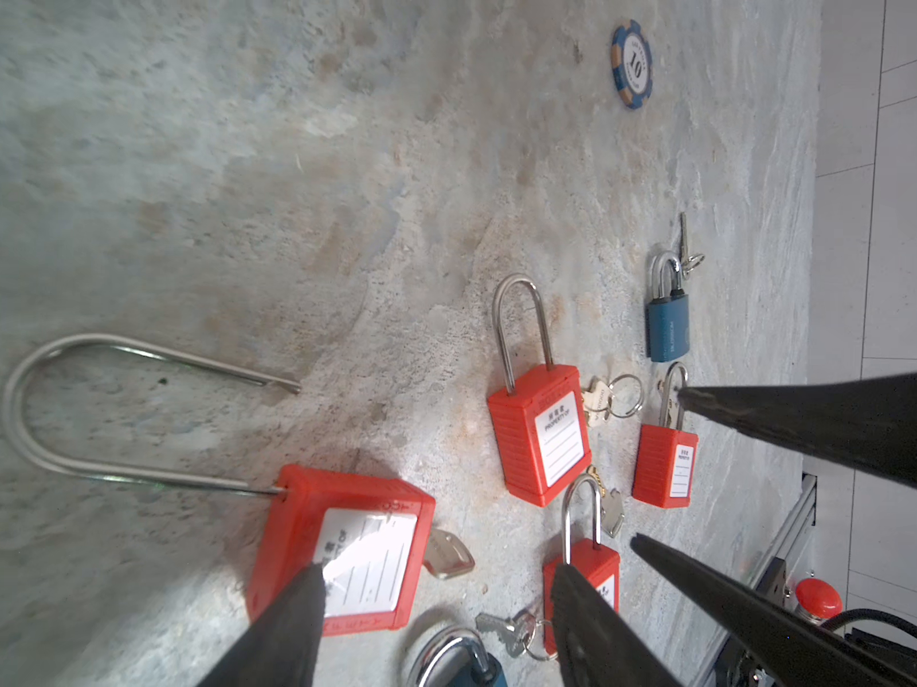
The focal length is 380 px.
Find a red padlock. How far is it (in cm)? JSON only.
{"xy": [536, 411], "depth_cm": 15.2}
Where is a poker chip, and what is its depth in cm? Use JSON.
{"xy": [631, 58], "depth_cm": 20.9}
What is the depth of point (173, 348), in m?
0.096
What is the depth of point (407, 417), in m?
0.139
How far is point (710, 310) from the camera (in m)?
0.308
